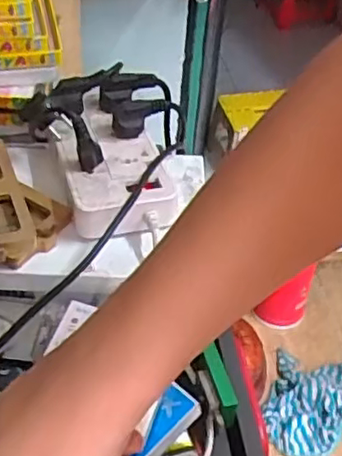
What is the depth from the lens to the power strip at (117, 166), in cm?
67.2
